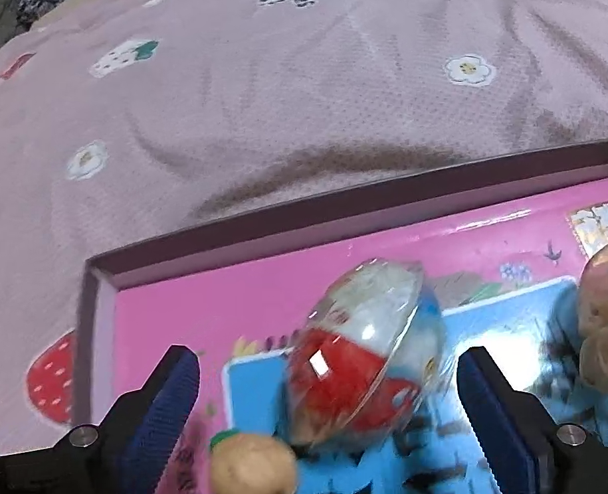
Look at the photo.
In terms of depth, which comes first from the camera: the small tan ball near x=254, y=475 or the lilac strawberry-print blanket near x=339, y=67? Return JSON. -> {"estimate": "small tan ball"}
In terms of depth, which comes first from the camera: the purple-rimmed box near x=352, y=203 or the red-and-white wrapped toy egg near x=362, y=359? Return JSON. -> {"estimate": "red-and-white wrapped toy egg"}
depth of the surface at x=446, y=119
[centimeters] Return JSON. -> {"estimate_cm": 21.9}
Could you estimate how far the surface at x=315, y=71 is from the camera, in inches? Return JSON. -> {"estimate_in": 10.3}
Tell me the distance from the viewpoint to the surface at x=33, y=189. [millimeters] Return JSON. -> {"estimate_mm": 261}
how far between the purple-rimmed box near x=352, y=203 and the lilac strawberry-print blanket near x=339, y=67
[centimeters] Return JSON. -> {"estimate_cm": 12.7}
